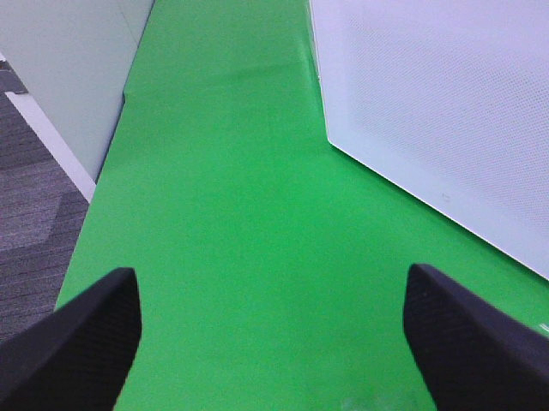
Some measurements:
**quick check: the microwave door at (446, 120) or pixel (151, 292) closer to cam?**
microwave door at (446, 120)

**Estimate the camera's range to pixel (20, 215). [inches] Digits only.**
76.5

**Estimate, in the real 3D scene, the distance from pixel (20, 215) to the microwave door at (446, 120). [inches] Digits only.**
80.6

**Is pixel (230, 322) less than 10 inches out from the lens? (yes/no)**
no

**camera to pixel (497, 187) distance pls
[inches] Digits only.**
14.3

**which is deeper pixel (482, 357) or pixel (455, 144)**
pixel (455, 144)

